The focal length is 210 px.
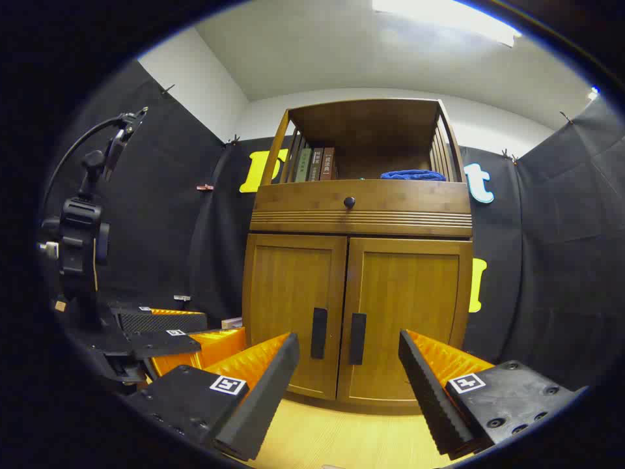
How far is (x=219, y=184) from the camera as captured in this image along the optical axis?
1.16 metres

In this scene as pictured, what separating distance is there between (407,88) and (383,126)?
159.7cm

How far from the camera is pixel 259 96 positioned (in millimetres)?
1899

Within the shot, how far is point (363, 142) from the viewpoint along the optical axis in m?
0.85

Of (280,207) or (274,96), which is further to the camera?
(274,96)

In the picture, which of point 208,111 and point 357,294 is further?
point 208,111

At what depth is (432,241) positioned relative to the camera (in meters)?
0.38

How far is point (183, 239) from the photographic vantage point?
0.97m

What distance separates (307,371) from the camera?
0.43m

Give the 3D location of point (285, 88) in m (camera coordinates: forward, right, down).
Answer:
(1.788, -0.393, -1.835)

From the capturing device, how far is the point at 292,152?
84.3 cm

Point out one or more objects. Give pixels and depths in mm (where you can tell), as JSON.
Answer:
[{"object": "drawer knob", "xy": [350, 202], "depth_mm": 457}, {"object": "blue cloth", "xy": [413, 175], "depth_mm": 510}, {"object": "shoe cabinet", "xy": [359, 273], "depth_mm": 429}, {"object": "pale tabletop", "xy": [346, 437]}]

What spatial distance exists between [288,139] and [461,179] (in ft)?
3.49

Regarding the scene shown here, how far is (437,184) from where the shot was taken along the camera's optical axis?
16.23 inches

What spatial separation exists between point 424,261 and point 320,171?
0.58 m

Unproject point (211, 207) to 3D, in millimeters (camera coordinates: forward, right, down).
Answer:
(1105, -594, -177)

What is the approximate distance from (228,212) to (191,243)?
28.9 centimetres

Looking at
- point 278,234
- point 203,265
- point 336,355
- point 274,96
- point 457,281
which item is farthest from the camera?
point 274,96
